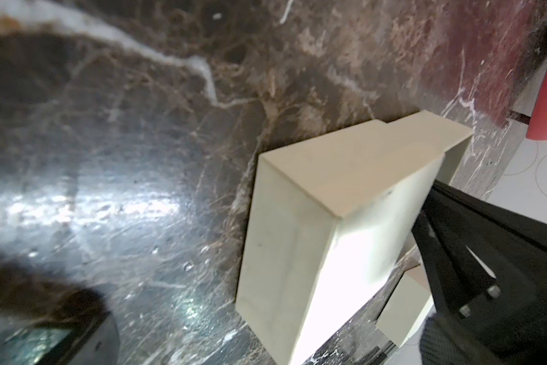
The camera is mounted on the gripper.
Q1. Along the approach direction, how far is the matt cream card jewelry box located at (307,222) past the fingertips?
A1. 0.018 m

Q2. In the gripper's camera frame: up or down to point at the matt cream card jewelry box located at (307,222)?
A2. up

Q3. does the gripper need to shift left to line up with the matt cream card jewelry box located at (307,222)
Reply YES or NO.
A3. NO

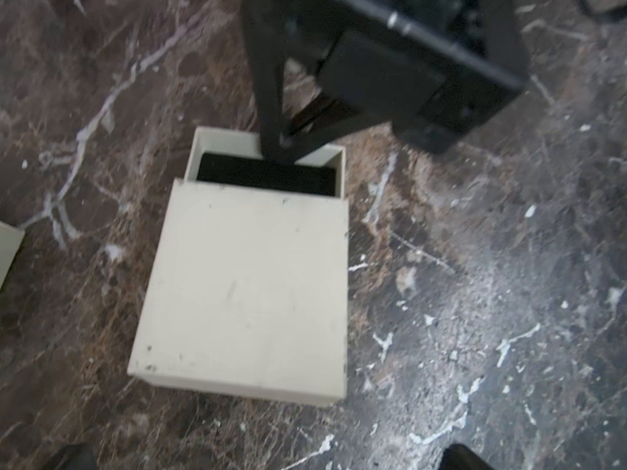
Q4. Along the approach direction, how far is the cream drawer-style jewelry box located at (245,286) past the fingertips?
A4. 0.057 m

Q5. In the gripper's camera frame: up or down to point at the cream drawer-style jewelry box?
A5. up

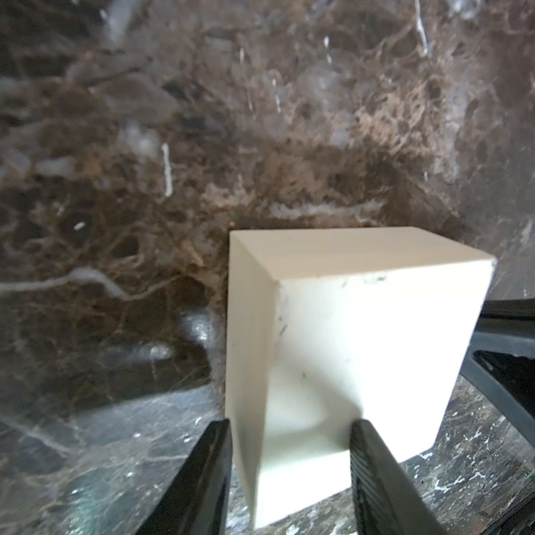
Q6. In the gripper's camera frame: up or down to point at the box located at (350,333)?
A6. up

